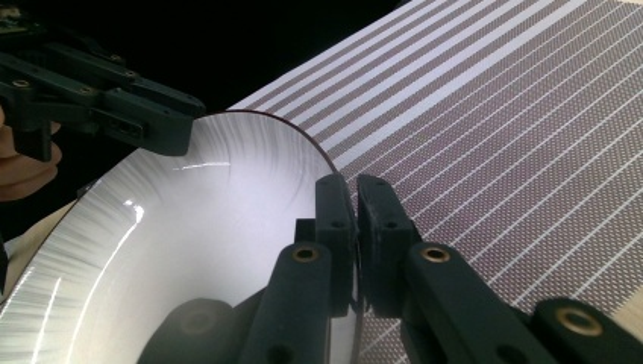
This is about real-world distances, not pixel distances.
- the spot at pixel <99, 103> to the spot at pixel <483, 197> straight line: 208 millimeters
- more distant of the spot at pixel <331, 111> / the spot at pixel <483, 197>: The spot at pixel <331, 111>
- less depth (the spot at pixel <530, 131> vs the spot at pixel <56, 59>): The spot at pixel <56, 59>
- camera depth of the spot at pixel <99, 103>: 159 millimeters
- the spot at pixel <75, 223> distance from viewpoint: 180 millimeters
